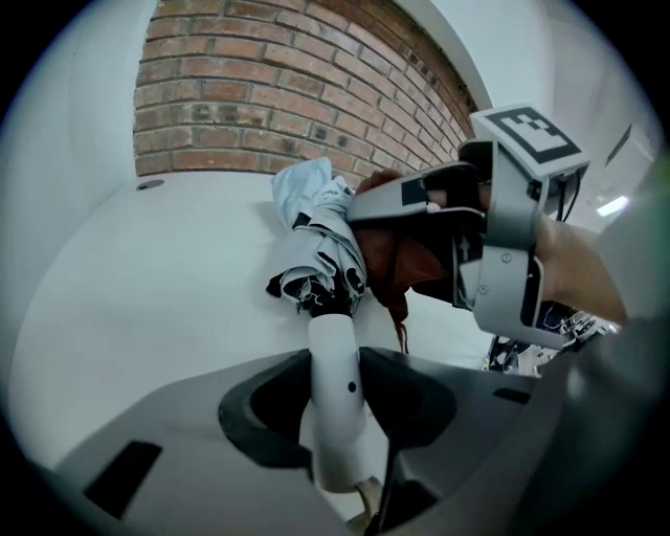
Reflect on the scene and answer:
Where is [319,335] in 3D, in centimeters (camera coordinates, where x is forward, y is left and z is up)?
(9.9, 0.8, -4.4)

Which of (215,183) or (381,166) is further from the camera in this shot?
(381,166)

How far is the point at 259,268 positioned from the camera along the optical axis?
189 millimetres

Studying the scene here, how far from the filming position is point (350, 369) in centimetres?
9.1

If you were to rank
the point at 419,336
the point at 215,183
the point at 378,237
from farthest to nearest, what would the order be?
the point at 215,183, the point at 419,336, the point at 378,237

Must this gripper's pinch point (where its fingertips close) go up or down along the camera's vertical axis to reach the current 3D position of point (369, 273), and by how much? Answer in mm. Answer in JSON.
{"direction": "up", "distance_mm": 50}

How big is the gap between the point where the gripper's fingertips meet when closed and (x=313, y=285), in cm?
4.7

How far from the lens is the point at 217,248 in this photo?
7.14 inches

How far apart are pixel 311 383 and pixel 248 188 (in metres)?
0.39

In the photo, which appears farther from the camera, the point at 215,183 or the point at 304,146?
the point at 304,146

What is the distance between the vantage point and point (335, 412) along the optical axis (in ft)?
0.25

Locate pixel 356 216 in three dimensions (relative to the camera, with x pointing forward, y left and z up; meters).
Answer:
(0.133, -0.021, 0.046)

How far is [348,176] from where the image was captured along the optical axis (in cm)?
54.1

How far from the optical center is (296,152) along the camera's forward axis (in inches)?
16.05

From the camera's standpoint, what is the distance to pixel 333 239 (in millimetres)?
123

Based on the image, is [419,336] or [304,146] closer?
[419,336]

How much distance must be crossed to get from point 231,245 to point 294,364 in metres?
0.19

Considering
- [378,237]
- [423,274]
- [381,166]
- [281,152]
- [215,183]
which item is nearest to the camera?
[423,274]

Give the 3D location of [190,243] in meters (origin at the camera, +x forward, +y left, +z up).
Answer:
(0.166, 0.188, 0.034)

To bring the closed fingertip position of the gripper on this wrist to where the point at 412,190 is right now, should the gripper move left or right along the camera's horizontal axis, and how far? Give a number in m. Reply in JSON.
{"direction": "right", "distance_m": 0.048}

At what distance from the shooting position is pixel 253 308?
15.3 cm

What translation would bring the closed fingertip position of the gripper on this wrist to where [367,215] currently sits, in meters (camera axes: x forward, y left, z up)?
(0.017, -0.021, 0.098)

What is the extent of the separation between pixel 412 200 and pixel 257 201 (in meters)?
0.30

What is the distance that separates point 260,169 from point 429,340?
571 mm

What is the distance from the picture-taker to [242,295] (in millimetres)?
157

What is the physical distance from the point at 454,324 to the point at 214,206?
1.603 feet

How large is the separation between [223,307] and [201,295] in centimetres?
2.8
